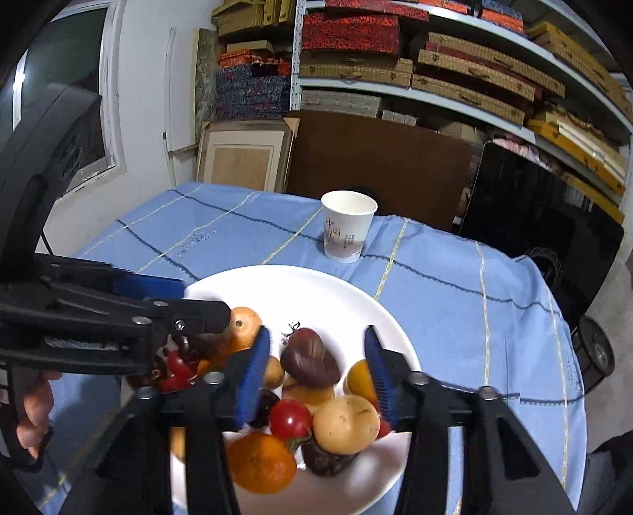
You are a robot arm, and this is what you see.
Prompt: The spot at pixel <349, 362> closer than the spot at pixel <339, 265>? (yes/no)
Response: yes

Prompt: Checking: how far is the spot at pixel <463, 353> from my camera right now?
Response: It's about 0.230 meters away.

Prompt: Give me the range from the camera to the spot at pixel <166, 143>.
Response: Approximately 1.080 meters.

